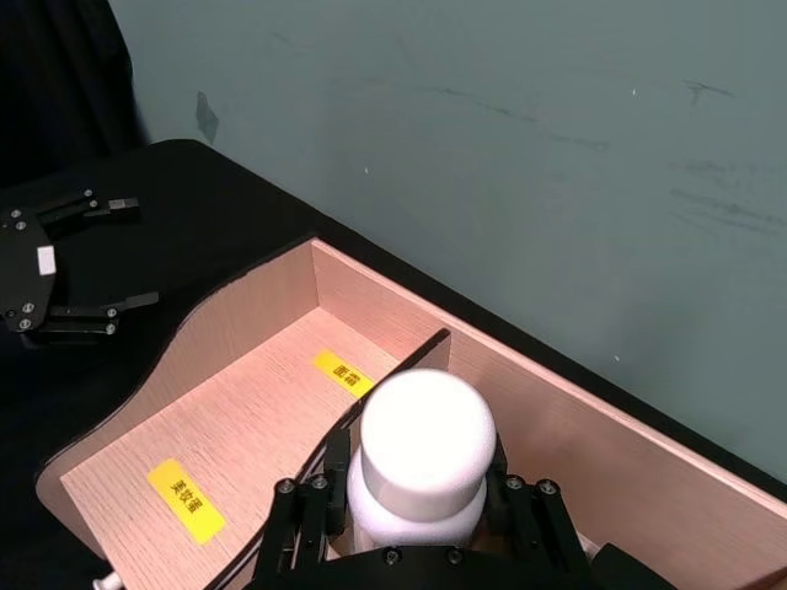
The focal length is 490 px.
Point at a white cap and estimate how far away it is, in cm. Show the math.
Position in the image: (427, 424)
Endpoints: (427, 369), (427, 520)
Apparent span = 520 − 369 = 151 px
True span ≈ 3.9 cm
Depth = focal length × true span ÷ apparent span = 490 × 3.9 ÷ 151 = 12.7 cm
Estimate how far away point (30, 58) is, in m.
0.732
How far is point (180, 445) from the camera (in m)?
0.250
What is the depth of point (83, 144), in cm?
80.3
